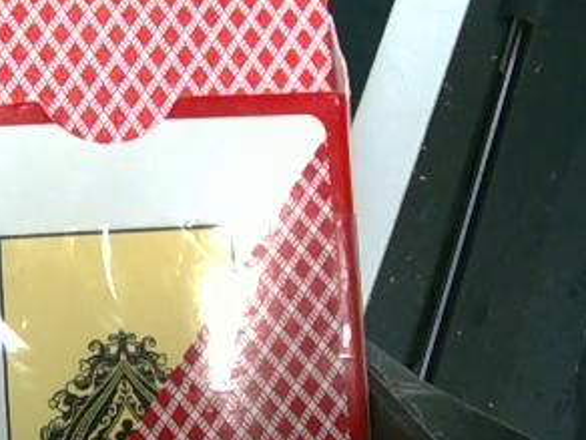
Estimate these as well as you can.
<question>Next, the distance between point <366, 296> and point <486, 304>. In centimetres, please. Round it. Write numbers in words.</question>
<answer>six centimetres</answer>
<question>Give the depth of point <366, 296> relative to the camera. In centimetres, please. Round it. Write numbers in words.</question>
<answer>thirty-eight centimetres</answer>
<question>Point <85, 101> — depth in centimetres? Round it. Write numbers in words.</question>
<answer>ten centimetres</answer>
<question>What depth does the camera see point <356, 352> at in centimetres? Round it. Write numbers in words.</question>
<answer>eleven centimetres</answer>
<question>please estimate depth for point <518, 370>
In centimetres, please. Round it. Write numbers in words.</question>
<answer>thirty-eight centimetres</answer>
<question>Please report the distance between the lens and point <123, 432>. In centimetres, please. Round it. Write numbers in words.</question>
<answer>ten centimetres</answer>
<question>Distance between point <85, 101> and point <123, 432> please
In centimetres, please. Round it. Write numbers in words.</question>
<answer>four centimetres</answer>
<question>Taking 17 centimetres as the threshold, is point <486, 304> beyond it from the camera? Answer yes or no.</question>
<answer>yes</answer>
